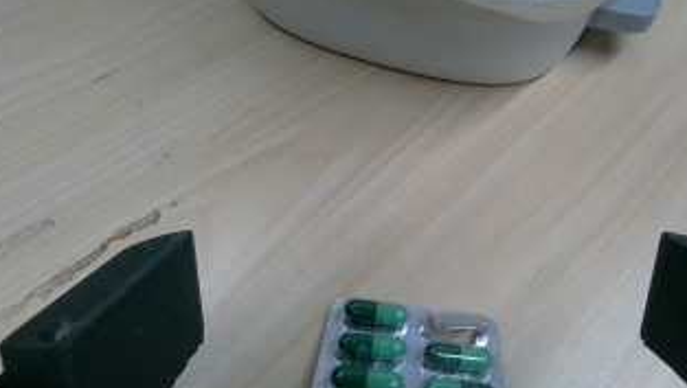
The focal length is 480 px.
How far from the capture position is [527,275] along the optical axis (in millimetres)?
173

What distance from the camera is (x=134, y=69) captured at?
9.11 inches

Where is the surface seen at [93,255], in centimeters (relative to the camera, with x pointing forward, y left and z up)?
(17.5, 8.8, -2.2)

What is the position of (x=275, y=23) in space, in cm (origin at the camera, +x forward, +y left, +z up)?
(24.7, 3.3, 8.6)

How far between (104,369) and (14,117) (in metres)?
0.19

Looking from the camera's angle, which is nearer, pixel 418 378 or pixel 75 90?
pixel 418 378

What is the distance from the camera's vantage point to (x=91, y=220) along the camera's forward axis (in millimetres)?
183

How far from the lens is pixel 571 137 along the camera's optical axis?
0.21m

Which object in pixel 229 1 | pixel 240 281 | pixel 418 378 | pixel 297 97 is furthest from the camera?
pixel 229 1

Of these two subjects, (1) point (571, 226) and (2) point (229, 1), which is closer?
(1) point (571, 226)

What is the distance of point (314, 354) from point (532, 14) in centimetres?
14.6

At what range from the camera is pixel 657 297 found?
0.09 metres

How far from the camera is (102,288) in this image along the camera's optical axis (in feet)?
0.24

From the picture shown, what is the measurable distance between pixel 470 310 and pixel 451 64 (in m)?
0.12

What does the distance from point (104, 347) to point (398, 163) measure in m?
0.15

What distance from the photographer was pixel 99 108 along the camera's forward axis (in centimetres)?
21.6

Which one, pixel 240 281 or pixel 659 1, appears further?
pixel 659 1

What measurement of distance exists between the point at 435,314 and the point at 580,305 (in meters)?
0.05

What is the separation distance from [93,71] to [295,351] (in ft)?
0.54

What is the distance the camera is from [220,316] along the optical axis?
6.38 inches

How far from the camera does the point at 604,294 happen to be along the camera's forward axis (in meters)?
0.17

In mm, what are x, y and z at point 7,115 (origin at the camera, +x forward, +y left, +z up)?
(213, 141, 33)

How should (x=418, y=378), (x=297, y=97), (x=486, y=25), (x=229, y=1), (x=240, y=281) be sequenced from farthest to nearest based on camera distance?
(x=229, y=1) > (x=297, y=97) > (x=486, y=25) > (x=240, y=281) > (x=418, y=378)
